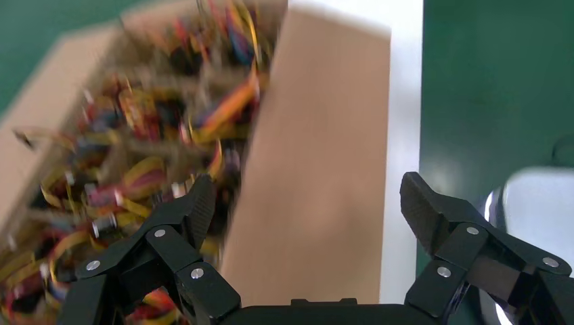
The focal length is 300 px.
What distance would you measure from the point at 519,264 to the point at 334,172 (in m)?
0.170

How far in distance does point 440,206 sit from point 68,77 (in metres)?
0.466

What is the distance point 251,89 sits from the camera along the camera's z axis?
0.262 metres

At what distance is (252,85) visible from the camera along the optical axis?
0.263 meters

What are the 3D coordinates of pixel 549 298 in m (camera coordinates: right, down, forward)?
(0.071, 0.036, 0.079)

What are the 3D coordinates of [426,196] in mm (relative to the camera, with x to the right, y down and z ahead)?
(60, 13, 128)

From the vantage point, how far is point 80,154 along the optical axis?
1.066 ft

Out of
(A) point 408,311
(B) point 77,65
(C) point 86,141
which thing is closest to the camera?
(A) point 408,311

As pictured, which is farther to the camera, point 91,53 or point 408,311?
point 91,53

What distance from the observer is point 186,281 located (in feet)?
0.274

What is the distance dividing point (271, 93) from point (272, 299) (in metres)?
0.180

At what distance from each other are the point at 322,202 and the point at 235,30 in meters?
0.198

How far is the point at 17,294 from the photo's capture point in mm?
255

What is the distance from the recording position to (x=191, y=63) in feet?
1.309

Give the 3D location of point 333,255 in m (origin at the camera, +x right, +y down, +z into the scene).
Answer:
(0.036, 0.070, 0.232)

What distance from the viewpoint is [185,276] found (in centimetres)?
8.5

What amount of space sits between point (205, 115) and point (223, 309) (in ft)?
0.693

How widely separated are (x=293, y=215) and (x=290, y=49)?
0.573ft

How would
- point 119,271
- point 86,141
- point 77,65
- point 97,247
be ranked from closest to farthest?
1. point 119,271
2. point 97,247
3. point 86,141
4. point 77,65

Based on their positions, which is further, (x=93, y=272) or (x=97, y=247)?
(x=97, y=247)

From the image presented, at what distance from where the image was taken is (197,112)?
0.322 metres

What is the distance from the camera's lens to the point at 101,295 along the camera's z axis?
0.267 ft
